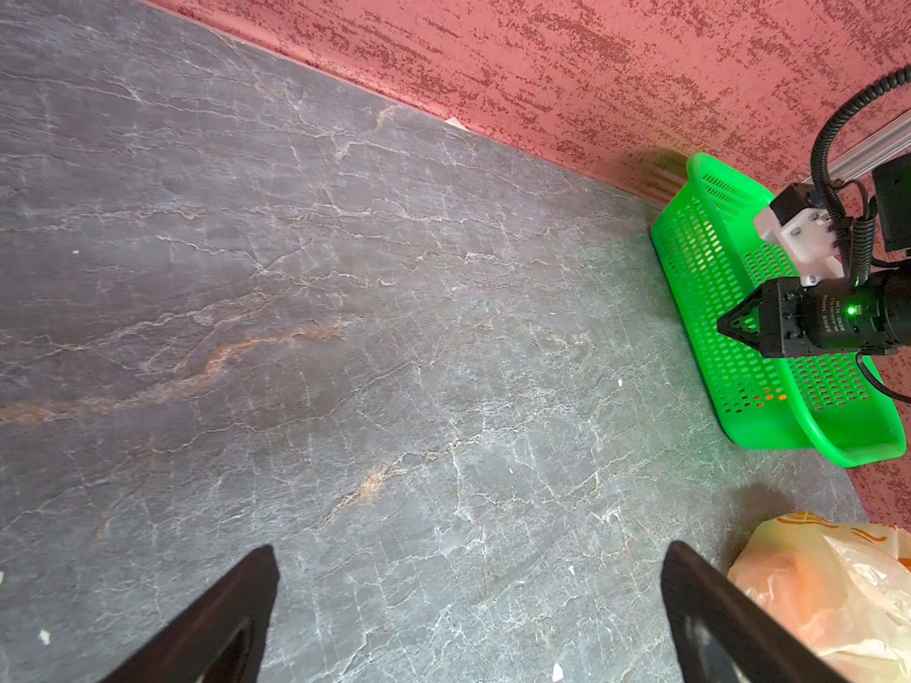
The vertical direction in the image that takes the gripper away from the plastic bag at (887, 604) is up.
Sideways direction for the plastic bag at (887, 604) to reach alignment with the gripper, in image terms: left.
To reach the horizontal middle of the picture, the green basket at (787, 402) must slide left.
